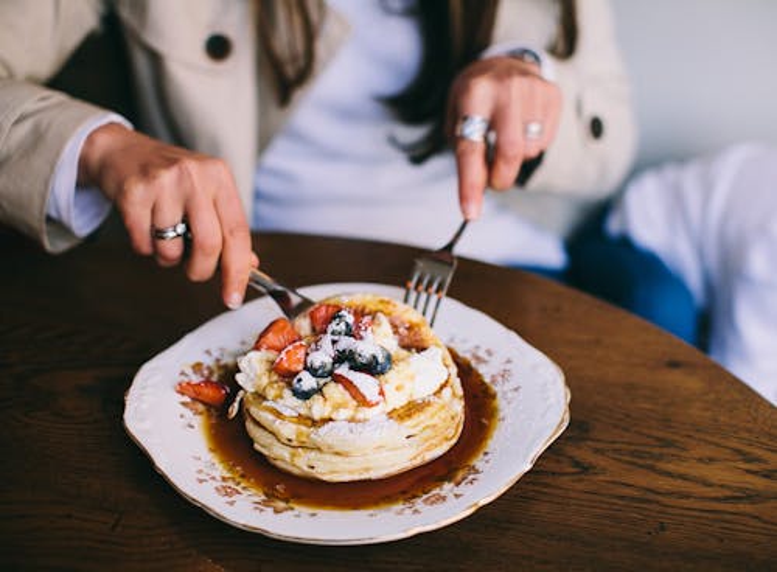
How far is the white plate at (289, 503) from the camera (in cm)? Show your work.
Edges: (123, 422), (568, 422)
Real size ≈ 21.2 cm
Apparent size = 568 − 123 = 445 px
Focal length ≈ 1190 px
Distance = focal length × real size / apparent size = 1190 × 21.2 / 445 = 56.7 cm
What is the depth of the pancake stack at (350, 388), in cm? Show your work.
Edges: (237, 398), (464, 396)
Real size ≈ 10.9 cm
Apparent size = √((464 − 237)² + (398 − 396)²) = 227 px
Distance = focal length × real size / apparent size = 1190 × 10.9 / 227 = 57.1 cm
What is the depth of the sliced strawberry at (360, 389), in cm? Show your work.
Edges: (341, 366), (379, 403)
Real size ≈ 2.5 cm
Apparent size = √((379 − 341)² + (403 − 366)²) = 53 px
Distance = focal length × real size / apparent size = 1190 × 2.5 / 53 = 56.1 cm
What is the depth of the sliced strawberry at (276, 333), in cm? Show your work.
Edges: (254, 348), (293, 324)
Real size ≈ 2.4 cm
Apparent size = √((293 − 254)² + (348 − 324)²) = 46 px
Distance = focal length × real size / apparent size = 1190 × 2.4 / 46 = 62.1 cm
